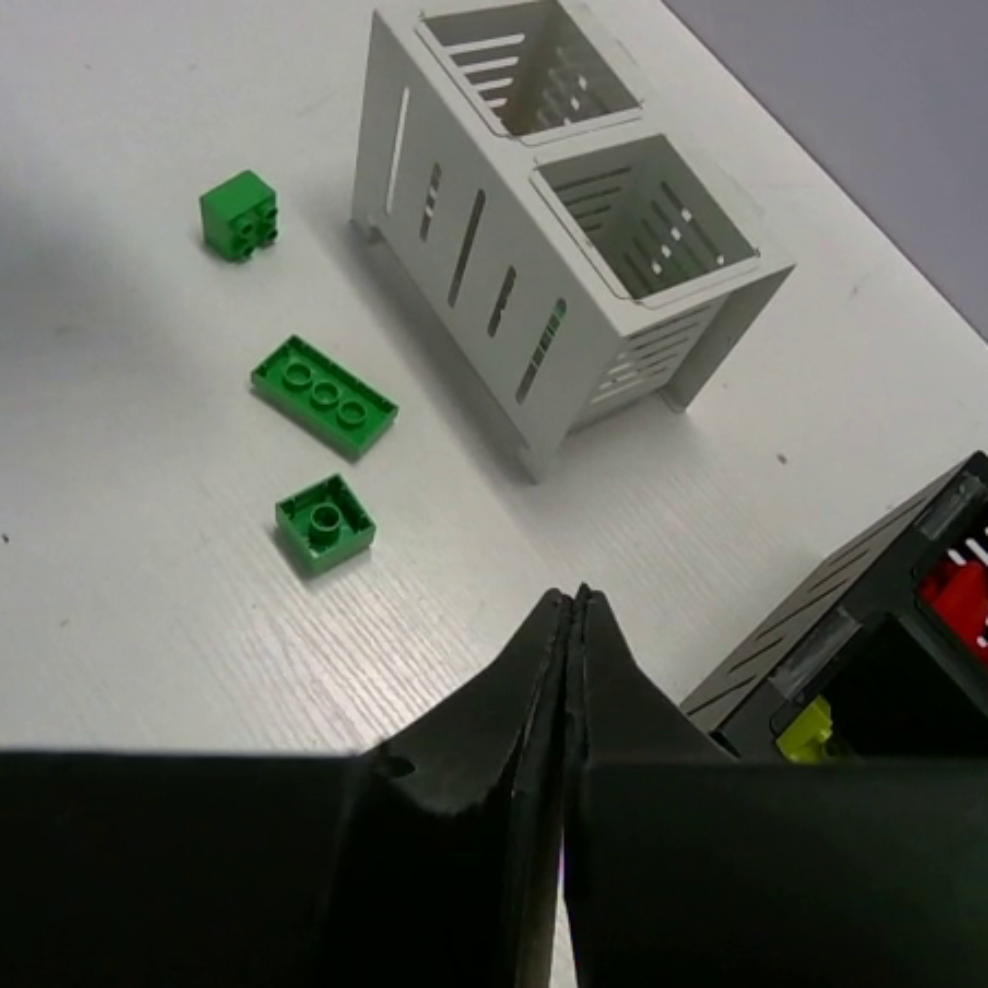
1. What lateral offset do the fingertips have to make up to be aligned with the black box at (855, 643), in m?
right: 0.094 m
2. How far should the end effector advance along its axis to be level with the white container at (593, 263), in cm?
21.4 cm
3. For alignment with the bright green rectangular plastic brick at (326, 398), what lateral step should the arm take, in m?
left: 0.134 m
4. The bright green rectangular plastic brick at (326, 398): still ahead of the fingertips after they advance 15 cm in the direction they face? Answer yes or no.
yes
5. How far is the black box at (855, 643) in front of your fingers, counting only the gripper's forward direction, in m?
0.078 m
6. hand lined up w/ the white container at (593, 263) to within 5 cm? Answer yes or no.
no
